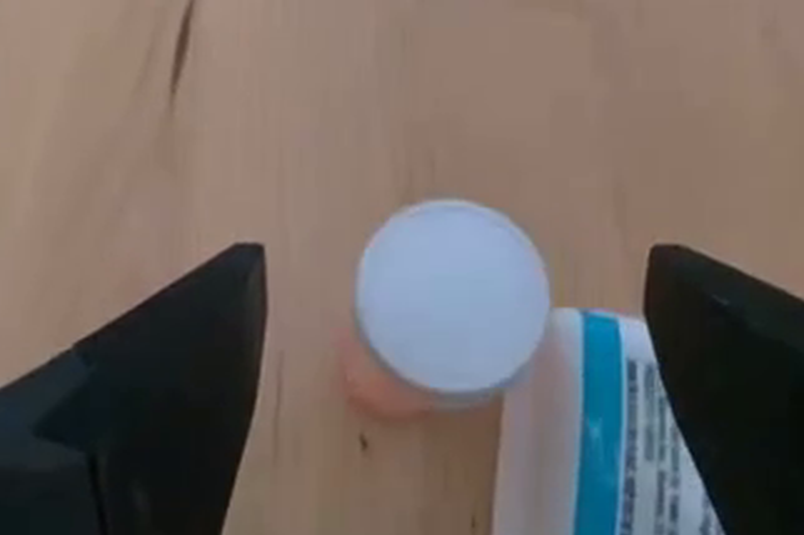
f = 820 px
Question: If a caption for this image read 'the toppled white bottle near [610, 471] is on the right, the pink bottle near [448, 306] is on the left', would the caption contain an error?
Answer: no

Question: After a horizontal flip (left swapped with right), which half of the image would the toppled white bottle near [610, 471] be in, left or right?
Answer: left

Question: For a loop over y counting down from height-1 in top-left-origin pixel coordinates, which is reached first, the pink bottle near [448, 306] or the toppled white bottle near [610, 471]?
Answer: the toppled white bottle

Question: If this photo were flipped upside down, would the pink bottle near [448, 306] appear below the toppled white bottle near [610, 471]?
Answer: yes

